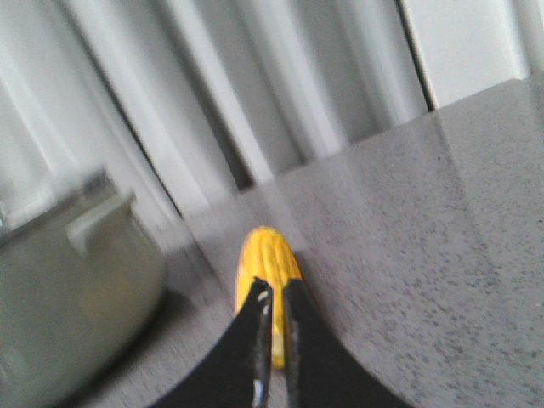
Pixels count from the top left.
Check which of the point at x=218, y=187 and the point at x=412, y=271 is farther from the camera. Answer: The point at x=218, y=187
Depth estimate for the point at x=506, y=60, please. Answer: 60.6 cm
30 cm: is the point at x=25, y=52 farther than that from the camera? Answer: Yep
